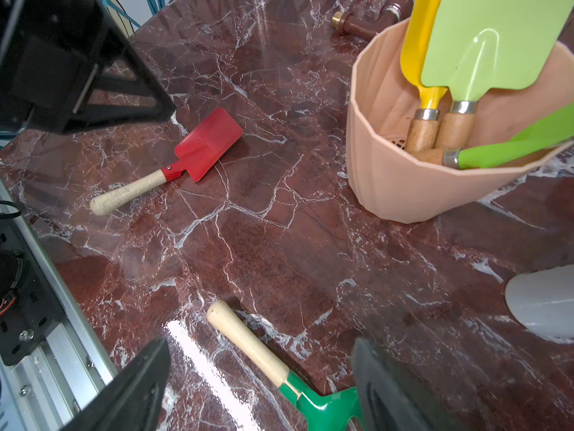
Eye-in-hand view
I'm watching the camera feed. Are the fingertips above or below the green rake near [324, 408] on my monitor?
above
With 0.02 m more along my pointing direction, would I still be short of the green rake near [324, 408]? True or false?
true
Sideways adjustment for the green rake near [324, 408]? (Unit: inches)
2.1 in right
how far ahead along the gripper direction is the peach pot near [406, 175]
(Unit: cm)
9.3 cm
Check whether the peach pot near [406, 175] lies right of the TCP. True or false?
true
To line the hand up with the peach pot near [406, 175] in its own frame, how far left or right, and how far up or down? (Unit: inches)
3.8 in right, 1.4 in up
